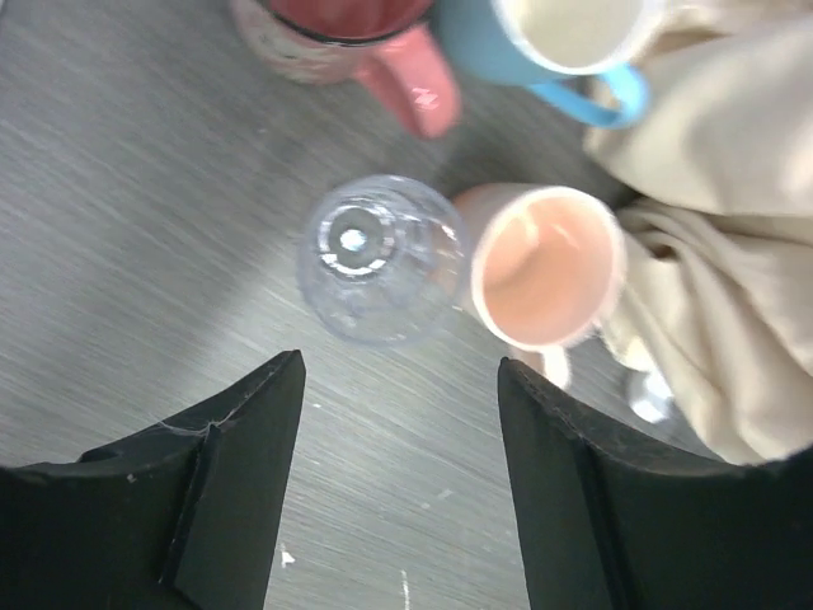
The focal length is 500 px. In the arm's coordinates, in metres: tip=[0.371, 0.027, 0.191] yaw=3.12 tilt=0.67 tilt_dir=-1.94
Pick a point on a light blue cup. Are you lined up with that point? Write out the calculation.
Light blue cup: at (560, 38)
Going straight down, the gripper lands at: (326, 263)
Error right in the picture ~ 0.113 m
Error up in the picture ~ 0.123 m
Picture right, in the arm's axes = (cos(yaw), sin(yaw)) = (cos(3.12), sin(3.12)) = (-1.000, 0.022)
Picture up, in the arm's axes = (-sin(yaw), cos(yaw)) = (-0.022, -1.000)
Move = error right * picture right + error up * picture up = 0.113 * (-1.000, 0.022) + 0.123 * (-0.022, -1.000) = (-0.116, -0.121) m
Goal = tip + move = (0.371, 0.027) + (-0.116, -0.121) = (0.255, -0.094) m
Length of the move = sqrt((-0.116)**2 + (-0.121)**2) = 0.168 m
Lined up (within 0.02 m)? 0.168 >= 0.02, so no
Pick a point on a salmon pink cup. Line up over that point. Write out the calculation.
Salmon pink cup: at (546, 267)
Going straight down, the gripper lands at: (326, 263)
Error right in the picture ~ 0.140 m
Error up in the picture ~ -0.002 m
Picture right, in the arm's axes = (cos(yaw), sin(yaw)) = (cos(3.12), sin(3.12)) = (-1.000, 0.022)
Picture up, in the arm's axes = (-sin(yaw), cos(yaw)) = (-0.022, -1.000)
Move = error right * picture right + error up * picture up = 0.140 * (-1.000, 0.022) + (-0.002) * (-0.022, -1.000) = (-0.140, 0.005) m
Goal = tip + move = (0.371, 0.027) + (-0.140, 0.005) = (0.231, 0.032) m
Length of the move = sqrt((-0.140)**2 + 0.005**2) = 0.140 m
Lined up to begin with (within 0.02 m)? 0.140 >= 0.02, so no
